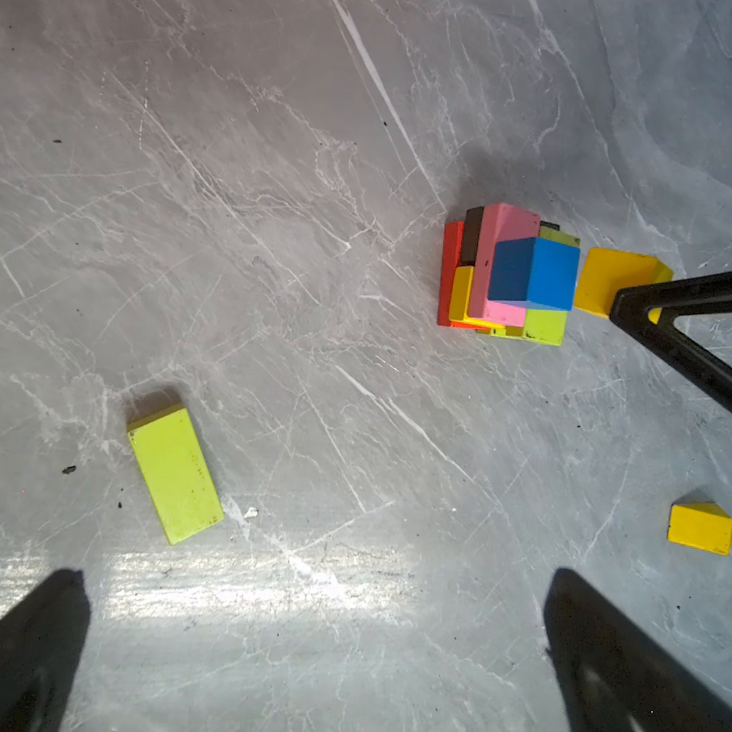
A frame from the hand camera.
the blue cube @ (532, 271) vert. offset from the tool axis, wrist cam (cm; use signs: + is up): +0.6
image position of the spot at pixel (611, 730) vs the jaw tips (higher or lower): lower
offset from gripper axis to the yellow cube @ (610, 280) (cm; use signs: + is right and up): [+14.6, +0.2]
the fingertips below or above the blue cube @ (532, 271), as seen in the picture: below
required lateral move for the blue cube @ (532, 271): right
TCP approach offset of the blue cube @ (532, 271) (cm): 15.6
